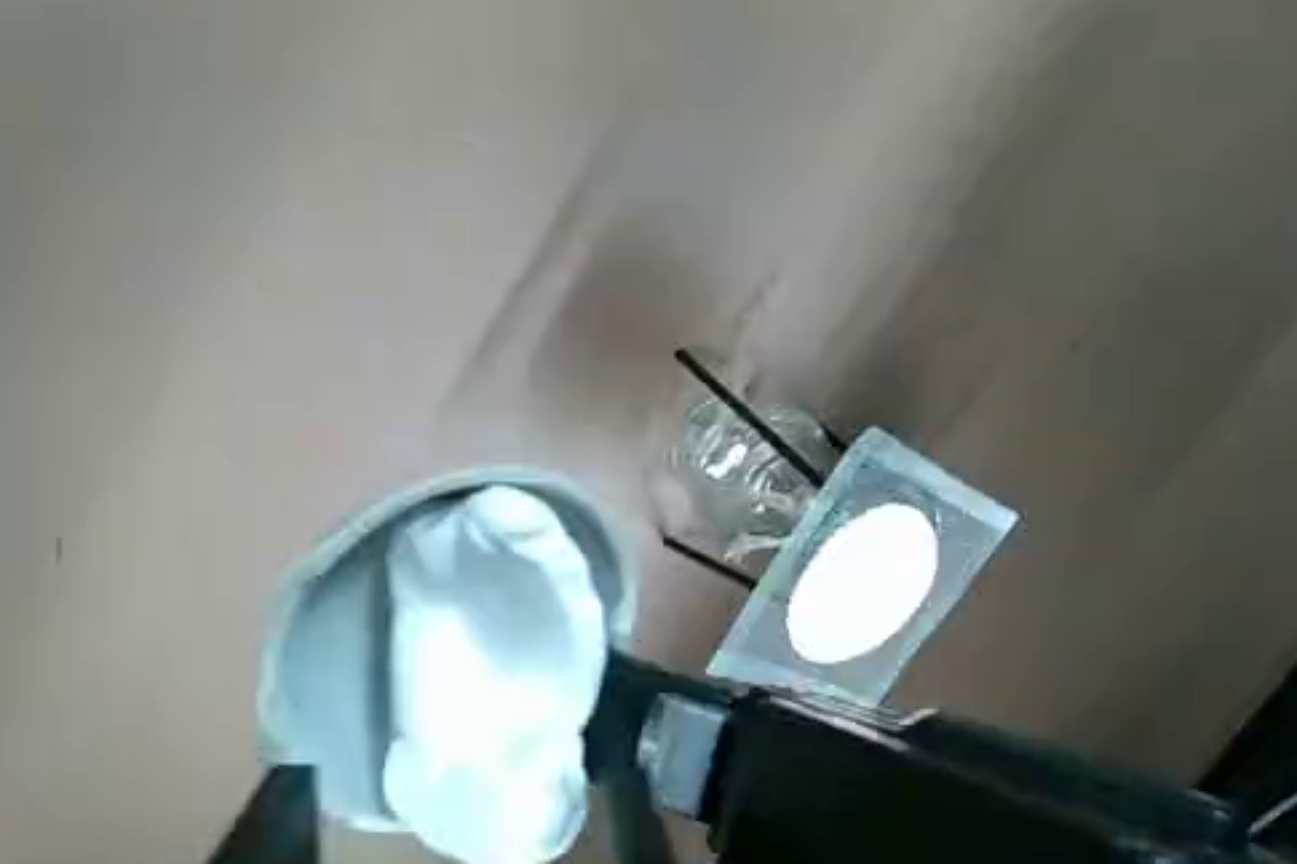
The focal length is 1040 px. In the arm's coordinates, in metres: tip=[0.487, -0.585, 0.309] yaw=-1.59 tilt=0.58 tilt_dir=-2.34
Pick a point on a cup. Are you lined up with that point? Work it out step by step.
Cup: at (314, 603)
Spot straight below the gripper: (389, 686)
Error right in the image: about -0.007 m
Error up in the image: about 0.010 m
Image right, in the arm's axes = (cos(yaw), sin(yaw)) = (cos(-1.59), sin(-1.59)) = (-0.019, -1.000)
Image up, in the arm's axes = (-sin(yaw), cos(yaw)) = (1.000, -0.019)
Move = error right * image right + error up * image up = -0.007 * (-0.019, -1.000) + 0.010 * (1.000, -0.019) = (0.010, 0.007) m
Goal = tip + move = (0.487, -0.585) + (0.010, 0.007) = (0.497, -0.578) m
Distance to move = sqrt(0.010^2 + 0.007^2) = 0.012 m
Lined up (within 0.02 m)? 0.012 < 0.02, so yes
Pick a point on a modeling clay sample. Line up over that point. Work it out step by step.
Modeling clay sample: at (490, 672)
Spot straight below the gripper: (389, 686)
Error right in the image: about 0.015 m
Error up in the image: about 0.005 m
Image right, in the arm's axes = (cos(yaw), sin(yaw)) = (cos(-1.59), sin(-1.59)) = (-0.019, -1.000)
Image up, in the arm's axes = (-sin(yaw), cos(yaw)) = (1.000, -0.019)
Move = error right * image right + error up * image up = 0.015 * (-0.019, -1.000) + 0.005 * (1.000, -0.019) = (0.005, -0.015) m
Goal = tip + move = (0.487, -0.585) + (0.005, -0.015) = (0.492, -0.600) m
Distance to move = sqrt(0.005^2 + (-0.015)^2) = 0.016 m
Lined up before the move (within 0.02 m)? 0.016 < 0.02, so yes
